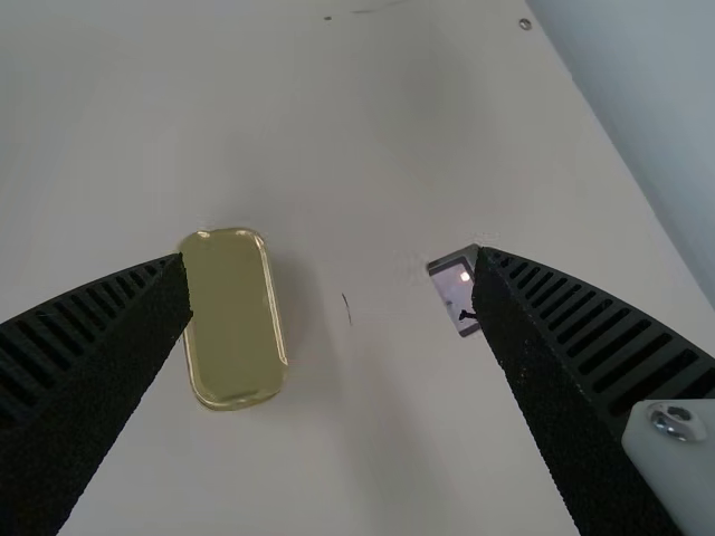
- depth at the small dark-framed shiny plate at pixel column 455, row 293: 33.1 cm
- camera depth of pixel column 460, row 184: 36.3 cm
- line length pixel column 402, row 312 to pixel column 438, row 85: 21.1 cm
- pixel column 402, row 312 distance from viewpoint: 31.5 cm
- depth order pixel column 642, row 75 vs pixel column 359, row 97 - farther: pixel column 642, row 75
